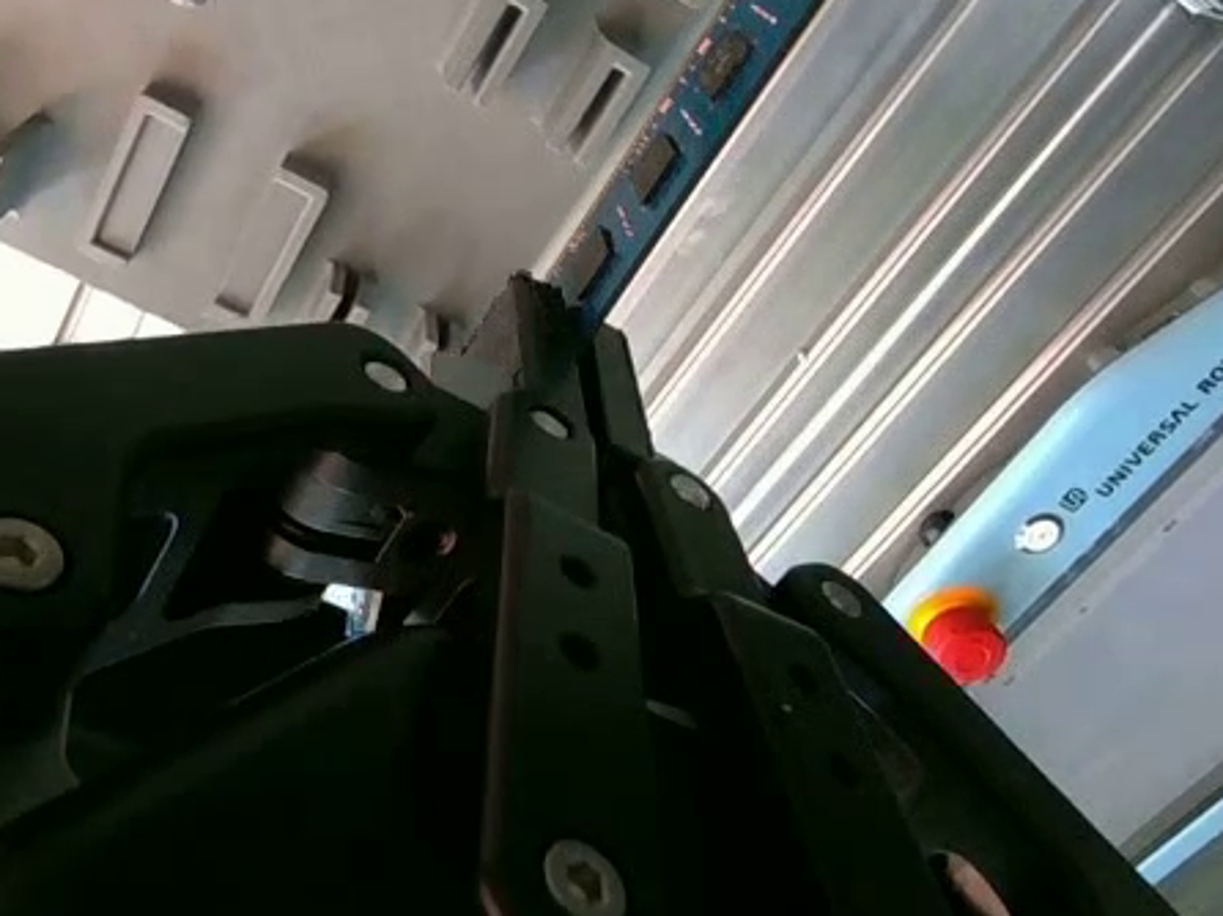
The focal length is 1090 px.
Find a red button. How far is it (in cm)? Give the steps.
Pixel: (963, 637)
Edges: (941, 612), (993, 673)
Span in the image = √((993 − 941)² + (673 − 612)²) = 80 px
Physical span ≈ 3.0 cm
Depth = focal length × physical span / span in the image = 1090 × 3.0 / 80 = 40.9 cm
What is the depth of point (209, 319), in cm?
37.5
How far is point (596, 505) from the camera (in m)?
0.117
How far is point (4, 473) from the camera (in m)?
0.082
